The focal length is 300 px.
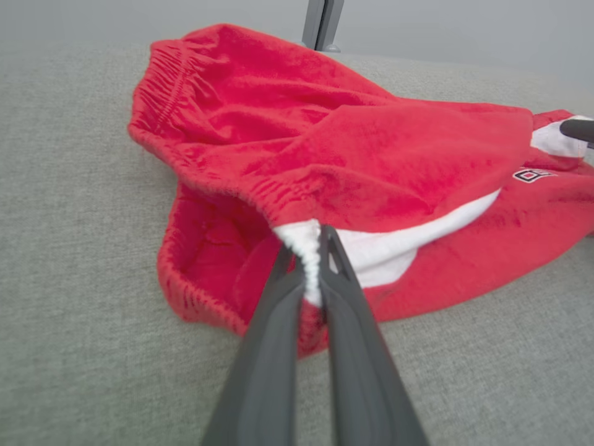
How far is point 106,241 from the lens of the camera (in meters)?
0.14

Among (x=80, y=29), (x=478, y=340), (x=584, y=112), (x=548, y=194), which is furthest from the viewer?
(x=80, y=29)

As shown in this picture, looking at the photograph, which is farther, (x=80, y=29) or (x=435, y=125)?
(x=80, y=29)

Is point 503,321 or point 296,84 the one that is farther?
point 296,84

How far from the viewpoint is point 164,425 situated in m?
0.10

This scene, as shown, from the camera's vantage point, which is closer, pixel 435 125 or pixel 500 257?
pixel 500 257

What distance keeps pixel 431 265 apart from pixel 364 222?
0.04 metres

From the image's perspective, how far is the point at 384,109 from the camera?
157mm

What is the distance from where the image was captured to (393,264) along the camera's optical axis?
0.12 metres

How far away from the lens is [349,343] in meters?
0.06

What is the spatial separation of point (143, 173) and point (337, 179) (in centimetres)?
10.2

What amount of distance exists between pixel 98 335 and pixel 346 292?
0.10m

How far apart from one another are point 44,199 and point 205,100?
0.295ft

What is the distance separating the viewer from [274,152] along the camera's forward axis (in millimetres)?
157

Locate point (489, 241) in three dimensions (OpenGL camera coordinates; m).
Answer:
(0.099, -0.010, -0.149)

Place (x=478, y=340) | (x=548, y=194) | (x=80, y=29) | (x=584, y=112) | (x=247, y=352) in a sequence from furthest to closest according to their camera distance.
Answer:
(x=80, y=29)
(x=584, y=112)
(x=548, y=194)
(x=478, y=340)
(x=247, y=352)

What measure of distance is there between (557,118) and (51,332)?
0.33m

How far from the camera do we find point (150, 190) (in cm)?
15.3

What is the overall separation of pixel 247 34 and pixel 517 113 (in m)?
0.20

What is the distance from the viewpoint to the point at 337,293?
74 mm

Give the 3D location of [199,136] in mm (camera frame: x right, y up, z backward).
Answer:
(-48, 43, -154)

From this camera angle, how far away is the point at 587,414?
12.4cm

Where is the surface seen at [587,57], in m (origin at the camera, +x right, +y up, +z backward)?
(0.752, 0.430, -0.695)
